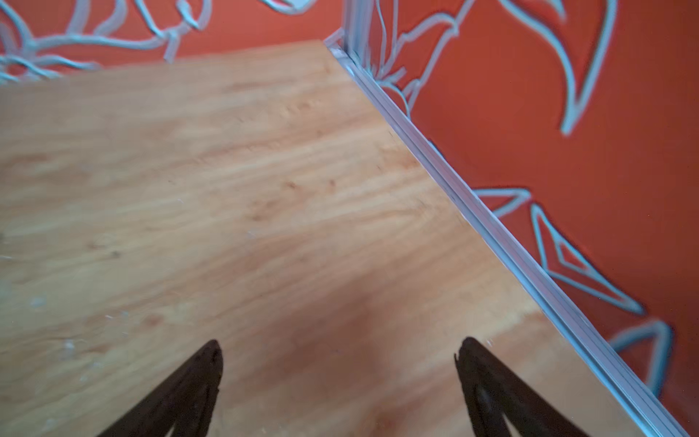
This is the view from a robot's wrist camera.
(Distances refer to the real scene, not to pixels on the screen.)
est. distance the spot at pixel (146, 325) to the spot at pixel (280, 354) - 9.2 cm
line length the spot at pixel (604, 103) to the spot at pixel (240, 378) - 31.6 cm
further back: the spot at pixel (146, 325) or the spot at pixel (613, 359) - The spot at pixel (613, 359)
